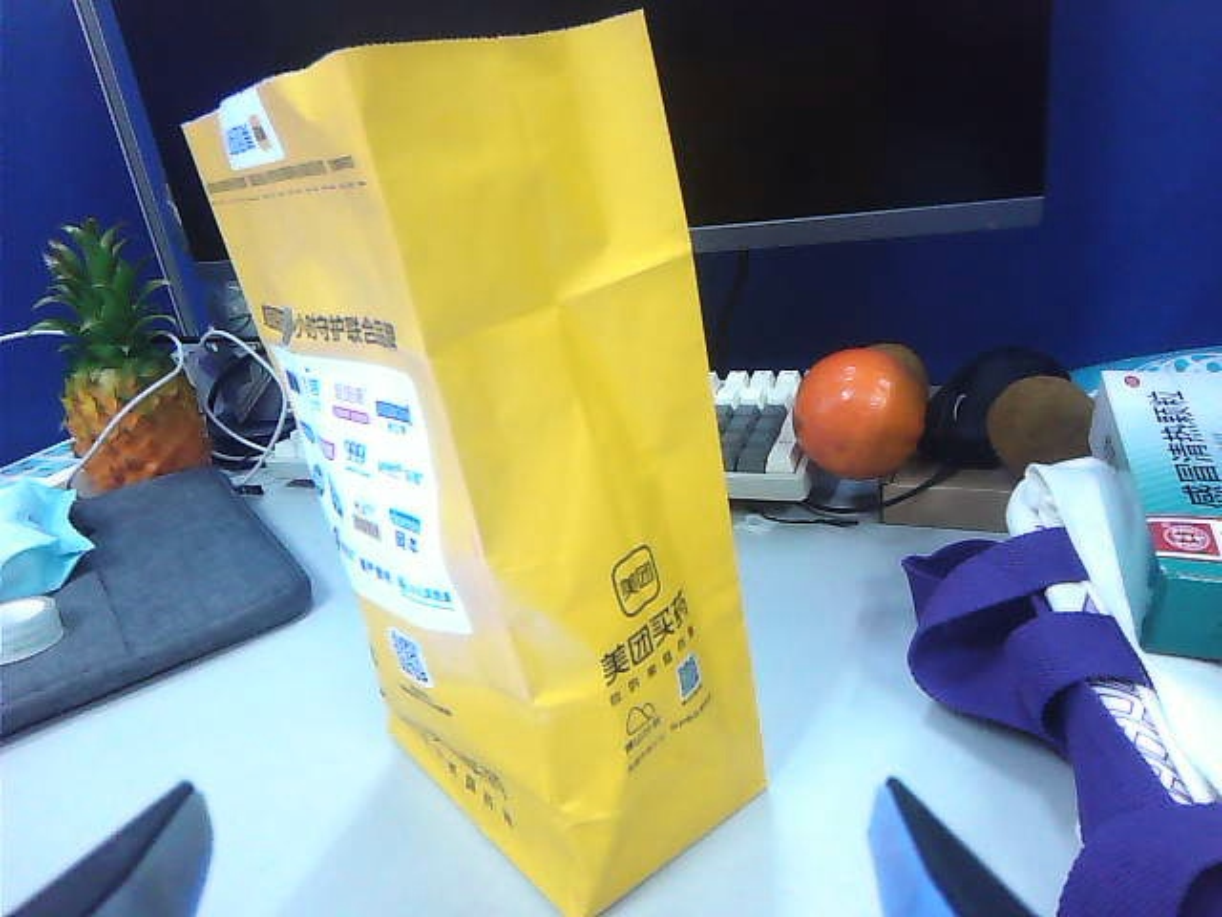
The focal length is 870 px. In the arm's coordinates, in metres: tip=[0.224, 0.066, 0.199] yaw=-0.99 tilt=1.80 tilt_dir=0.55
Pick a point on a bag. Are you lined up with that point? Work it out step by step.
Bag: pixel (518, 442)
Going straight down, the gripper lands: below the picture
Offset right in the picture ≈ -0.023 m
Offset up in the picture ≈ 0.149 m
Picture right, in the arm's axes = (cos(yaw), sin(yaw)) = (cos(-0.99), sin(-0.99)) = (0.549, -0.836)
Picture up, in the arm's axes = (-sin(yaw), cos(yaw)) = (0.836, 0.549)
Move = offset right · picture right + offset up · picture up = -0.023 · (0.549, -0.836) + 0.149 · (0.836, 0.549) = (0.112, 0.101) m
Goal = tip + move = (0.224, 0.066) + (0.112, 0.101) = (0.336, 0.167) m
Length of the move = √(0.112² + 0.101²) = 0.151 m
Lined up (within 0.02 m)? 0.151 ≥ 0.02, so no
